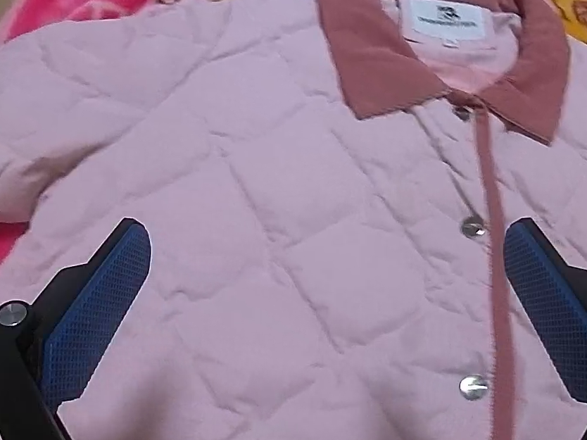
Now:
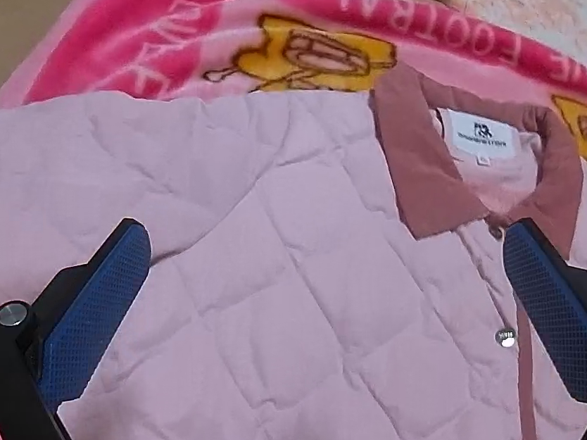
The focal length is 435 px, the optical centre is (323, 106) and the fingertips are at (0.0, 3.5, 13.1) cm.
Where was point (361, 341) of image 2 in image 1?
[289, 230]
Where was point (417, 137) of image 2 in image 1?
[361, 19]
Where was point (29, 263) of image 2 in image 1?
out of view
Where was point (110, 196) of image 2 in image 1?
[49, 106]
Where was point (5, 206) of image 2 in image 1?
out of view
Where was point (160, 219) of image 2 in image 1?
[91, 120]
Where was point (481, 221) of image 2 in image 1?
[441, 100]
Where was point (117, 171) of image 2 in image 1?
[58, 85]
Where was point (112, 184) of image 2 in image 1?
[52, 96]
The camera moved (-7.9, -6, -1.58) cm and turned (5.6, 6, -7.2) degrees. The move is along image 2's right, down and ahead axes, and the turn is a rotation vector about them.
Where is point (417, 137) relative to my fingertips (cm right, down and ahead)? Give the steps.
In image 1: (361, 19)
Lens distortion: small
Corrected for the turn = (361, 19) rotated by (-5.6, -6, 7.2) degrees = (323, 65)
Parallax in x = 323 − 417 = -94 px
Pixels from centre = 323 − 323 = 0 px
Depth = (focal length × move right − pixels from centre × move ahead) / parallax = (435 × (-7.9) − 0 × (-1.58)) / (-94) = (-3436.5 − 0) / (-94) = -3436.5 / (-94) = 36.6 cm
Right of the camera ≈ 8.1 cm
Down from the camera ≈ 2.7 cm
Offset = (right, down, depth) − fingertips = (8.1, 2.7, 36.6) − (0.0, 3.5, 13.1) = (8.1, -0.8, 23.5) cm
If I closed now, would that point be between the fingertips? no
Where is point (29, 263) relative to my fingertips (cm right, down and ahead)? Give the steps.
In image 1: out of view, so can't triangulate
Depth ≈ 19.6 cm
Right of the camera ≈ -17.0 cm
Down from the camera ≈ 9.1 cm
Offset = (right, down, depth) − fingertips = (-17.0, 9.1, 19.6) − (0.0, 3.5, 13.1) = (-17.0, 5.6, 6.5) cm
If I closed now, would that point be between the fingertips? no
